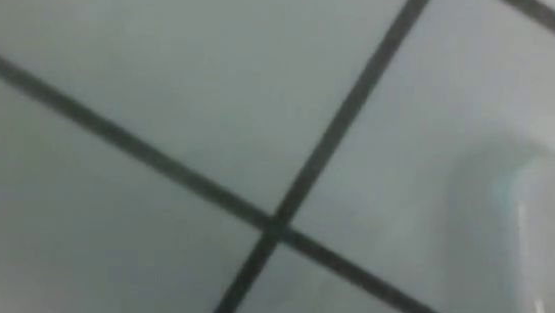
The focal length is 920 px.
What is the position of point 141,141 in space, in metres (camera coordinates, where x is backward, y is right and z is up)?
(-0.122, -0.018, 0.002)

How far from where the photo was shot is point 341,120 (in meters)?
0.125

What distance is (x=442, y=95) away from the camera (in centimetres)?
12.6

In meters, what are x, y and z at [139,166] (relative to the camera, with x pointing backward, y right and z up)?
(-0.123, -0.018, -0.001)

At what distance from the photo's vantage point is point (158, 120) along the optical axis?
122mm

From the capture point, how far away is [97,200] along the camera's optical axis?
0.403 feet

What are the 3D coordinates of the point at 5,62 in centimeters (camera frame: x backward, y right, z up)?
(-11.9, -3.5, 1.2)

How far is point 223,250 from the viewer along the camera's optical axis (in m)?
0.126

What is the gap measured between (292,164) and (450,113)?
0.073ft

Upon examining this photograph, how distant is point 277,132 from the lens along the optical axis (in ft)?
0.407

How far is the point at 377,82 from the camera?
12.5 centimetres

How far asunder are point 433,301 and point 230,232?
0.030 metres

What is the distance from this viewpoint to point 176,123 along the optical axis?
12.2cm

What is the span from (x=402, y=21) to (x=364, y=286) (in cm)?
3.6

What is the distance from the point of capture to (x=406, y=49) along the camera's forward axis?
12.4 cm

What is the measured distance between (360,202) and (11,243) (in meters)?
0.047

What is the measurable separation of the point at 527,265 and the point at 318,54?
38 millimetres
